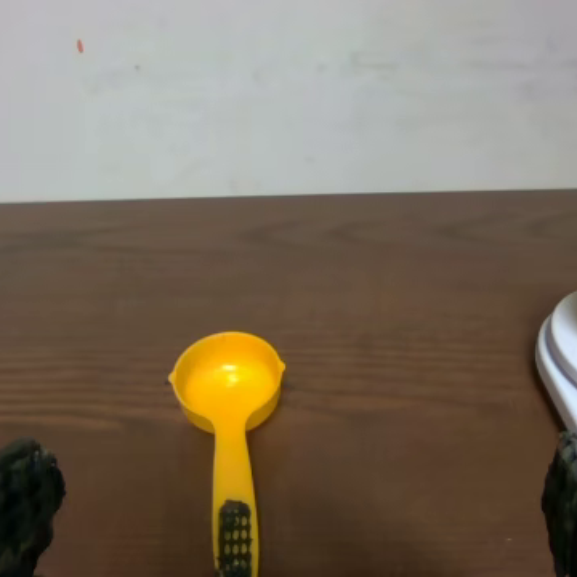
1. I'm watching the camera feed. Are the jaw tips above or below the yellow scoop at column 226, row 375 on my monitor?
below
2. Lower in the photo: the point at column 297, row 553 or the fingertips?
the point at column 297, row 553
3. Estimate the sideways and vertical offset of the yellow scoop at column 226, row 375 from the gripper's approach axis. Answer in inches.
2.0 inches to the left, 4.8 inches down
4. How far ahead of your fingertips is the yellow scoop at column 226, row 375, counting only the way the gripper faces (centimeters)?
20.1 centimeters
